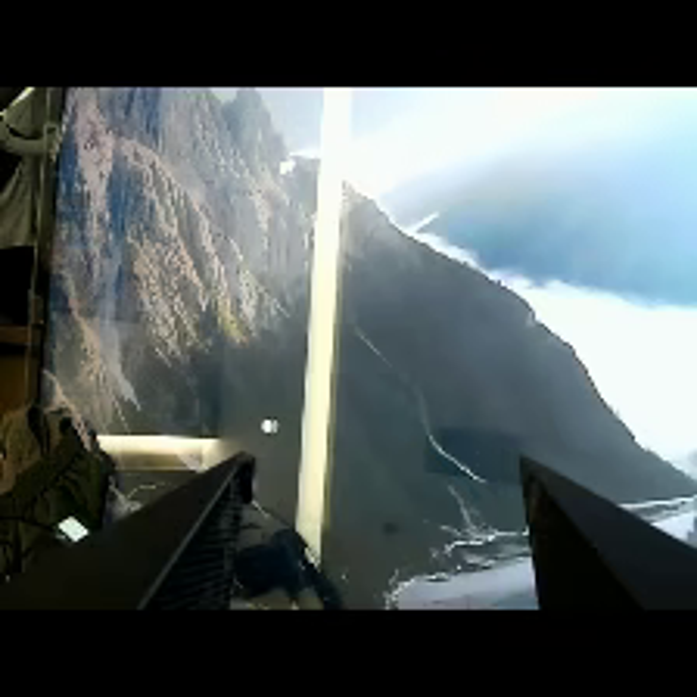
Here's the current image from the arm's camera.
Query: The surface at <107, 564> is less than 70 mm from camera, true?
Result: No.
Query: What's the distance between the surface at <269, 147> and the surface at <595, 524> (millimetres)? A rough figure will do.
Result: 649 mm.
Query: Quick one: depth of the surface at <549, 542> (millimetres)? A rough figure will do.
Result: 142 mm.
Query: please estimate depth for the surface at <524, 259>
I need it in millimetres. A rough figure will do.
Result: 510 mm.
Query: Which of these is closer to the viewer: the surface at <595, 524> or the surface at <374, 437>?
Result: The surface at <595, 524>.
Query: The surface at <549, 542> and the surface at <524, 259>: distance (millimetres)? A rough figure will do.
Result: 402 mm.
